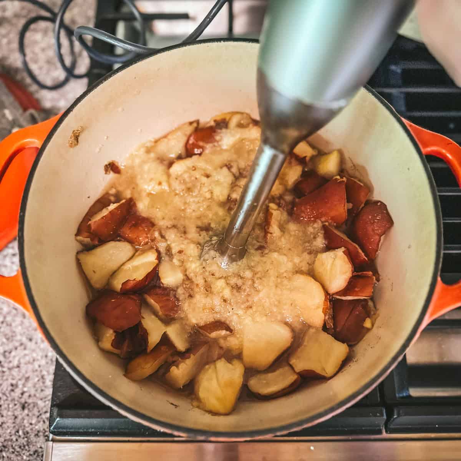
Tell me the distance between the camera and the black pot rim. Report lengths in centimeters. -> around 43.0 centimeters
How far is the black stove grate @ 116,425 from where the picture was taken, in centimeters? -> around 51.8 centimeters
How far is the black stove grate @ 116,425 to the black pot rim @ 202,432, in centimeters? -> around 11.6 centimeters
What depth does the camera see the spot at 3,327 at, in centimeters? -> around 62.5 centimeters
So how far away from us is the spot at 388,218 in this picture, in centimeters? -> around 55.6 centimeters
